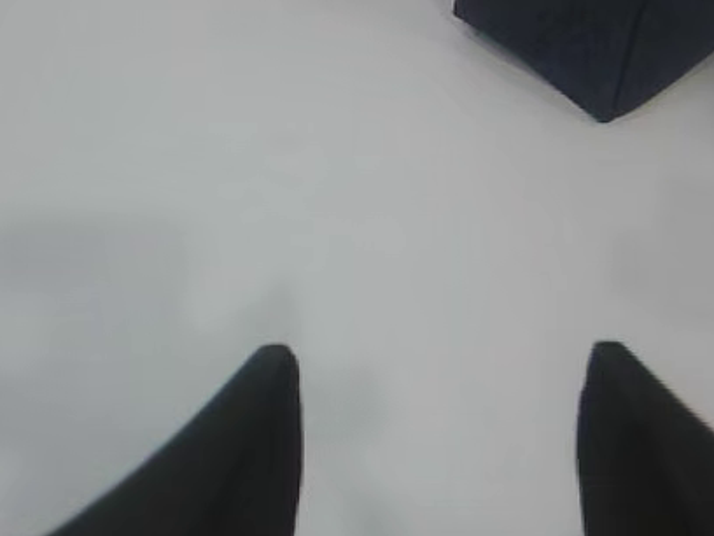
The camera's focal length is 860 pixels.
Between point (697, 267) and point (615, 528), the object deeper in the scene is point (697, 267).
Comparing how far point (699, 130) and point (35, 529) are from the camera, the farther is point (699, 130).
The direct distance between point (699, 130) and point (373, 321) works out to 202 mm.
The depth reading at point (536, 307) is 370 mm.
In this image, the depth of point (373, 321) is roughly 370 mm.
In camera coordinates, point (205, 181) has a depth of 425 mm.
